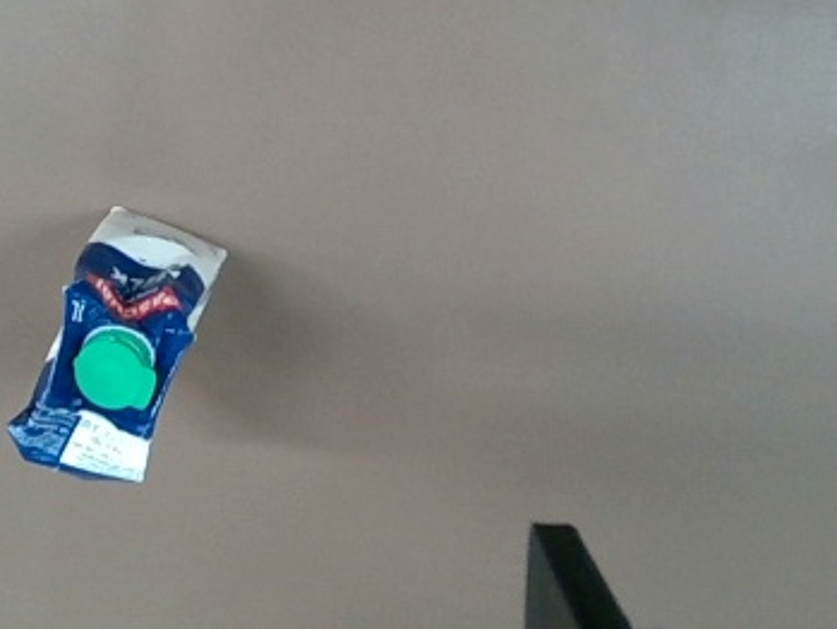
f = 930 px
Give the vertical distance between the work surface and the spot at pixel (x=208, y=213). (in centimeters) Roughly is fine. 0 centimetres
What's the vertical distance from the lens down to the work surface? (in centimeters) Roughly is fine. 57 centimetres
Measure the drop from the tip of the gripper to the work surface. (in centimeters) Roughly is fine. 41 centimetres
